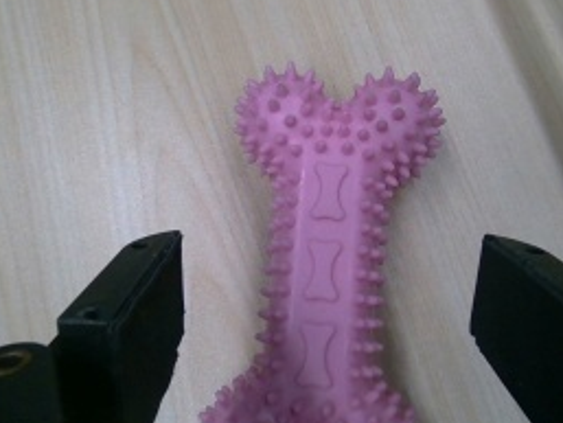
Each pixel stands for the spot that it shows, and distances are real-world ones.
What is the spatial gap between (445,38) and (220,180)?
90mm

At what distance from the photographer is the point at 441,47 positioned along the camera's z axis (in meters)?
0.161

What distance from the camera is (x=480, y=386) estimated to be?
0.136 metres

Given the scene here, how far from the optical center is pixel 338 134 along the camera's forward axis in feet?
0.422

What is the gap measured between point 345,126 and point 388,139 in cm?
1.2

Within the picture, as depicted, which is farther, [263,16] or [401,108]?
[263,16]

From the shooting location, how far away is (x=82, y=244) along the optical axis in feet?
0.510

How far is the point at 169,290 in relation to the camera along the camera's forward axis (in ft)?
0.286

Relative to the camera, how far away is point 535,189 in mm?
148

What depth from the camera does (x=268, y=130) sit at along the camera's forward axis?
0.131 m

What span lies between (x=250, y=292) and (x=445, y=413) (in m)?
0.067

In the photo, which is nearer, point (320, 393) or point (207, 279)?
point (320, 393)

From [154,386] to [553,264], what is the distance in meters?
0.072

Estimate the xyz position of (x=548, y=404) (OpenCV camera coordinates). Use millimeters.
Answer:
(42, 31, 74)

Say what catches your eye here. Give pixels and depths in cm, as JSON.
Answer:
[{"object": "bone toy", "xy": [327, 294], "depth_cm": 11.7}]

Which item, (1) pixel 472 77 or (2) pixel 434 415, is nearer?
(2) pixel 434 415

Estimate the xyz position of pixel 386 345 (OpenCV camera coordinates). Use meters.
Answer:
(0.031, 0.040, 0.140)

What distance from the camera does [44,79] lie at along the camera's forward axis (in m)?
0.170
